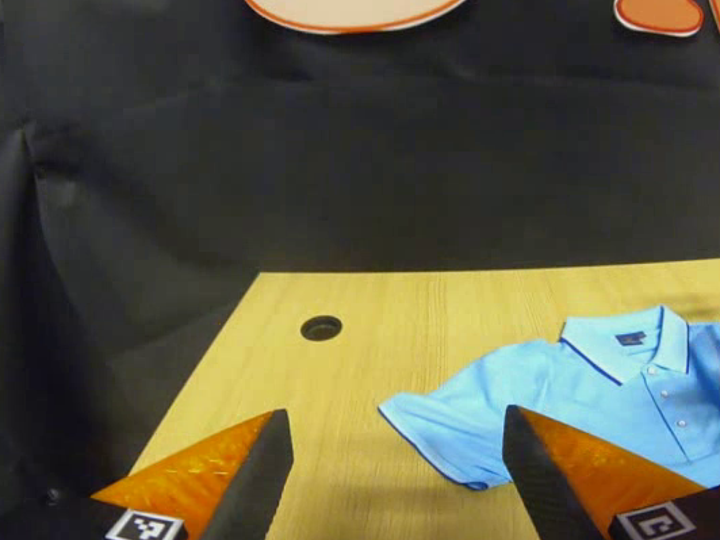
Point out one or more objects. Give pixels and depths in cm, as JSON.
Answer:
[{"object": "black cloth wall", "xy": [394, 173], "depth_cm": 54.6}]

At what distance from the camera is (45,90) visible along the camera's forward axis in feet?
1.271

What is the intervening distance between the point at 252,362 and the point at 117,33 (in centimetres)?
49.9

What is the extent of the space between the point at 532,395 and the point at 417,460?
0.143 meters

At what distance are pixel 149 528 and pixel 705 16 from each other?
25.25 inches

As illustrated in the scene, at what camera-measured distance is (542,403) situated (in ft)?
1.302

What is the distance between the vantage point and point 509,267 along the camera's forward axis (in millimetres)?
618

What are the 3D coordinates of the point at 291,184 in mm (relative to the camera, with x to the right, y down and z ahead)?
(-95, -131, 576)

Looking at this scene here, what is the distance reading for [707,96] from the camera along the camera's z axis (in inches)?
14.41

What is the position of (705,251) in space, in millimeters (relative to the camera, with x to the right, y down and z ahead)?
(558, -22, 538)

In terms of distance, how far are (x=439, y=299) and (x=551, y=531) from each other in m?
0.503

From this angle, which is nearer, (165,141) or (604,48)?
(604,48)

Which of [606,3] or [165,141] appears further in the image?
[165,141]

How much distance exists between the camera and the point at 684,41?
1.081 ft

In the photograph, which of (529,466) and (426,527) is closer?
(529,466)

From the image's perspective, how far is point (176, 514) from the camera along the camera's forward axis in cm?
8.3

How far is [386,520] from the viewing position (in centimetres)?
30.8

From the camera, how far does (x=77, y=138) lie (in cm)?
44.4
